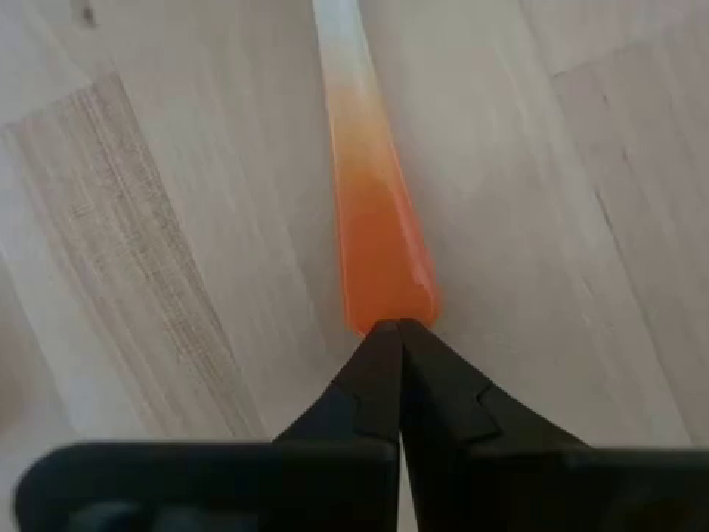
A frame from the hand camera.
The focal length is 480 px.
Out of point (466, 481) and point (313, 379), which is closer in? point (466, 481)
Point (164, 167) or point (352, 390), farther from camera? point (164, 167)
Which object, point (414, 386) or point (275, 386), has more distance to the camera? point (275, 386)
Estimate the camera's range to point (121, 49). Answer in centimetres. 10.1 centimetres
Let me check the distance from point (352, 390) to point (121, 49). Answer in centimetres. 8.6 centimetres
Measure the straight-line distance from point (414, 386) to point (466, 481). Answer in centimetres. 2.3 centimetres
